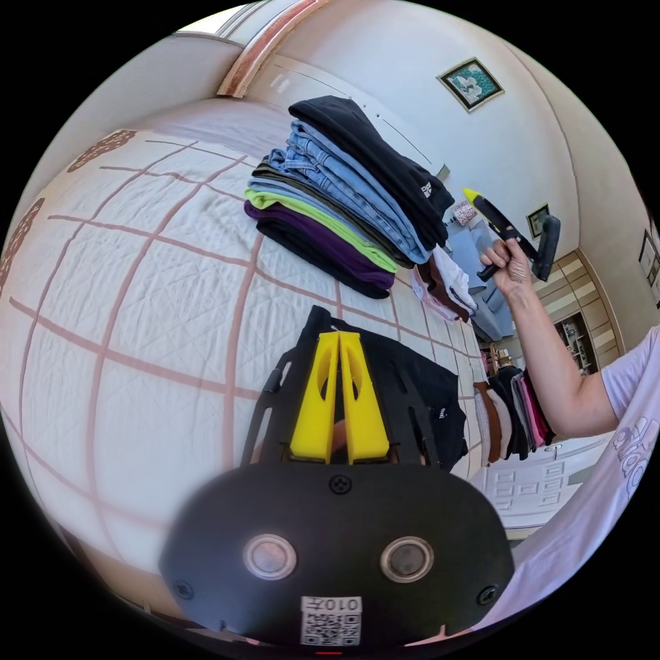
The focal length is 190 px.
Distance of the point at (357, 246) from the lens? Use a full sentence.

From the viewpoint of this photo, the point at (357, 246) is 42.0 cm away.

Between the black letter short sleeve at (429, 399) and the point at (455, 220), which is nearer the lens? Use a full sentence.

Out of the point at (455, 220) and the black letter short sleeve at (429, 399), closest to the camera is the black letter short sleeve at (429, 399).

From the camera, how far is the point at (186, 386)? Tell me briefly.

The depth of the point at (186, 386) is 21.4 cm.

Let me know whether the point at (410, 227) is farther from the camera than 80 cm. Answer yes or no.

no

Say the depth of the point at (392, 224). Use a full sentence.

The point at (392, 224) lies at roughly 34.9 cm from the camera.

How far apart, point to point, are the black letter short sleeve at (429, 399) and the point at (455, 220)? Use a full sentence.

The segment joining the black letter short sleeve at (429, 399) and the point at (455, 220) has a length of 265.1 cm.

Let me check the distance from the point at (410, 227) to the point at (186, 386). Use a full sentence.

A straight line from the point at (410, 227) to the point at (186, 386) would be 47.0 cm long.

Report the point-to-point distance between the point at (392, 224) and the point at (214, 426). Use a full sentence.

The real-world distance between the point at (392, 224) and the point at (214, 426) is approximately 47.1 cm.

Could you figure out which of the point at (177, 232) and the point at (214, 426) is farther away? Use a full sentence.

Comparing the point at (214, 426) and the point at (177, 232), the more distant object is the point at (177, 232).

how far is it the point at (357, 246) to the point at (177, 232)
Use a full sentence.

The distance from the point at (357, 246) to the point at (177, 232) is 38.1 cm.

